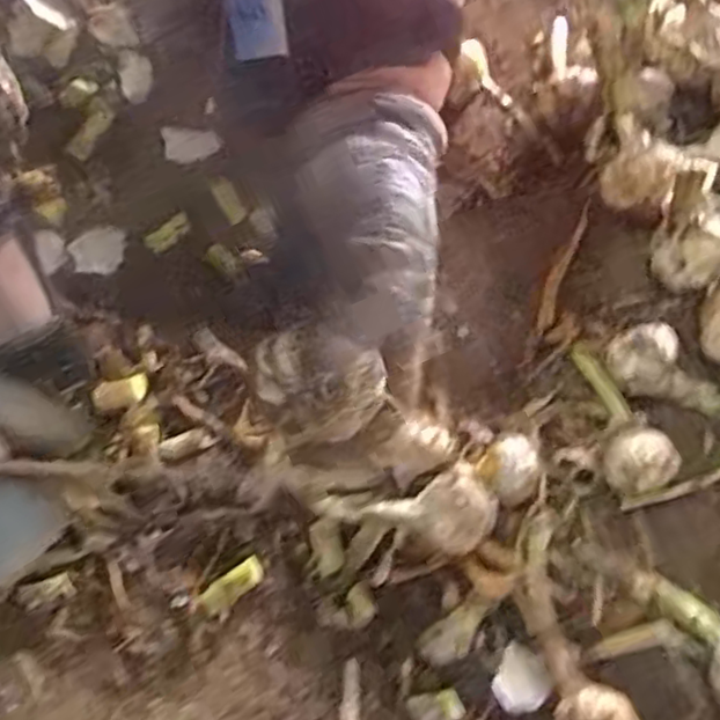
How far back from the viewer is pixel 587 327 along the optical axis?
18.25 inches

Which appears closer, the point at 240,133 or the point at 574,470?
the point at 574,470

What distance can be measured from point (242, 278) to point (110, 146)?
13.5 centimetres

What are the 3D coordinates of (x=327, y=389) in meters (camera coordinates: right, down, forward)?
(-0.011, 0.009, 0.255)

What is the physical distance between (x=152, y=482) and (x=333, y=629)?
0.124 m

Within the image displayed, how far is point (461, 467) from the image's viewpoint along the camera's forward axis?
40.6 centimetres

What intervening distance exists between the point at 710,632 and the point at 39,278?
1.286 feet

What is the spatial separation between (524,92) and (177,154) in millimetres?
245

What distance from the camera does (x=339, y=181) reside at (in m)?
0.264

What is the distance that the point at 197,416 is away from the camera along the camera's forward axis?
0.444 meters

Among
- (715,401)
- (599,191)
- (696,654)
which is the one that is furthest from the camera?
(599,191)

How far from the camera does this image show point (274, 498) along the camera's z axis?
426mm

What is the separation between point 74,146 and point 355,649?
358mm

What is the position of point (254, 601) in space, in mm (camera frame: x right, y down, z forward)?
(-56, 125, 415)

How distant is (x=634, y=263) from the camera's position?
482 millimetres

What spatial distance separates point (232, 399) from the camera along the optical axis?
44.7 centimetres

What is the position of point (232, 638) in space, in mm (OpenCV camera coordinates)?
(-67, 142, 409)

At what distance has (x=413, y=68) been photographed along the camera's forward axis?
277mm

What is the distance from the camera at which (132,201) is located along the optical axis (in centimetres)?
48.9

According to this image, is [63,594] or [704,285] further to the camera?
[704,285]

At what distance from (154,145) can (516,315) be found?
0.263 m

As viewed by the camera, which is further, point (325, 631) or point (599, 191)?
point (599, 191)

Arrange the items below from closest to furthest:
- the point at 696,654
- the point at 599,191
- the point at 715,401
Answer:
1. the point at 696,654
2. the point at 715,401
3. the point at 599,191
